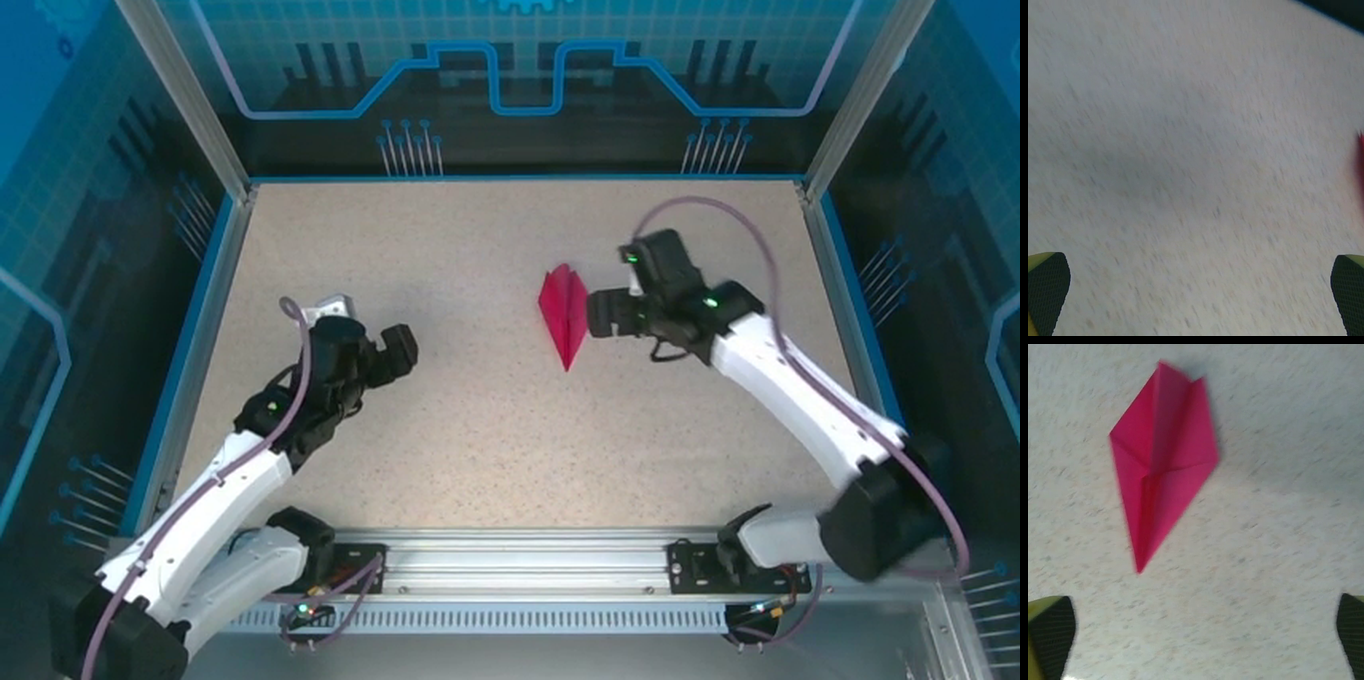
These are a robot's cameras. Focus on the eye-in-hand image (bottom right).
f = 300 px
side offset the paper plane at pixel [1160, 479]: left by 42 millimeters
TCP to the paper plane at pixel [1160, 479] along tool axis: 193 millimeters
